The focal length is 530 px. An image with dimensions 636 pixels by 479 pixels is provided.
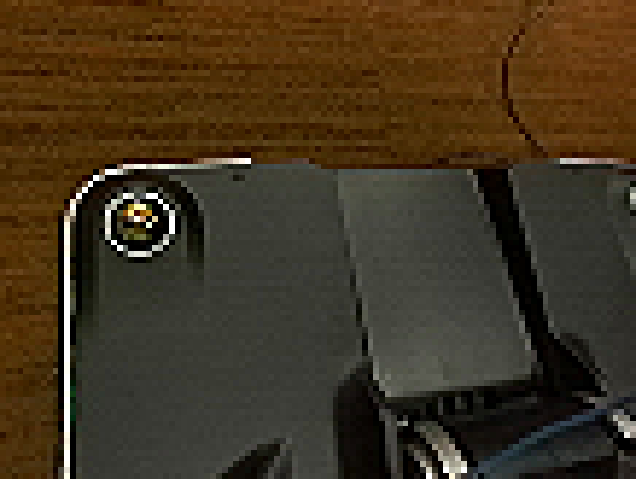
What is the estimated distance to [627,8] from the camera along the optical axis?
0.90 meters

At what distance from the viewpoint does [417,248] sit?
1.776ft

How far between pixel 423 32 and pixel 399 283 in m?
0.47

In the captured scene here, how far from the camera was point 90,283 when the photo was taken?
0.43 m

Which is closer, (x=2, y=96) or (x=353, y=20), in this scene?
(x=2, y=96)

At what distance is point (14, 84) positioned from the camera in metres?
0.64

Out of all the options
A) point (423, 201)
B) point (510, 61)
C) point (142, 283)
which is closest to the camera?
point (142, 283)

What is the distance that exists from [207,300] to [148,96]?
1.012ft

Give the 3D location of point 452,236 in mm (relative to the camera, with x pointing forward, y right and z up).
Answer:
(554, 143, 3)

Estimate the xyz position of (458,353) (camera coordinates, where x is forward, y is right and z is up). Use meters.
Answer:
(0.498, 0.135, -0.110)

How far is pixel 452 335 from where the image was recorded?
0.50 meters

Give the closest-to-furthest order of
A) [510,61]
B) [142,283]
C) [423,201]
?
1. [142,283]
2. [423,201]
3. [510,61]

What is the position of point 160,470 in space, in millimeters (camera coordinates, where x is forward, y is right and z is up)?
(407, -116, -172)

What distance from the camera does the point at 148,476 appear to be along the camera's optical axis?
1.329ft

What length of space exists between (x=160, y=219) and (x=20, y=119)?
257 millimetres

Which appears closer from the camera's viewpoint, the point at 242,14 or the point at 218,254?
the point at 218,254

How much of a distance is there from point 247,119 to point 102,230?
252 millimetres

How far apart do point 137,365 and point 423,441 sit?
225 mm

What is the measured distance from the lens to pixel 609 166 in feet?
1.97

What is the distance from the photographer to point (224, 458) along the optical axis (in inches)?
16.29

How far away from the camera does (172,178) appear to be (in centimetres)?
48.2

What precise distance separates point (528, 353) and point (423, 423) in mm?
182
